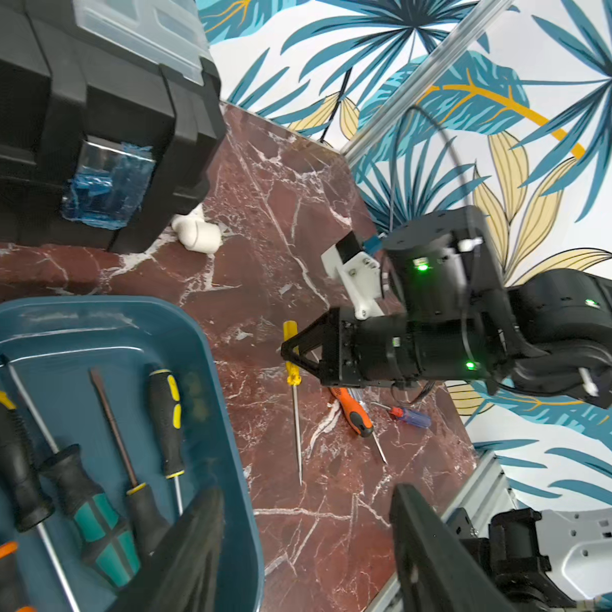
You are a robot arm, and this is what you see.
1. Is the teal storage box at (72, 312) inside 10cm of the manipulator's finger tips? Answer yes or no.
No.
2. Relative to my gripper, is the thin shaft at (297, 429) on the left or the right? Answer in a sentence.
To grasp the thin shaft at (297, 429), the jaws have to slide left.
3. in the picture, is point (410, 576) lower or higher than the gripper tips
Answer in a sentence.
In the picture, point (410, 576) appears lower than the gripper tips.
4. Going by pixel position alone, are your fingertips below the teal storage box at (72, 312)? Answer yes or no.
Yes.
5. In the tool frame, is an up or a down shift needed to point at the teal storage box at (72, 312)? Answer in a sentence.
To aim directly at the teal storage box at (72, 312), the end effector must shift, in its own frame, down.
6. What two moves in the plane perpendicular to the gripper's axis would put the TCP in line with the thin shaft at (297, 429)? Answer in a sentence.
To center the thin shaft at (297, 429) on the tool axis, the gripper moves 1.1cm to the left and 21.7cm down.
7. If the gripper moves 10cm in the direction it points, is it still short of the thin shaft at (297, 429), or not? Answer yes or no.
Yes.
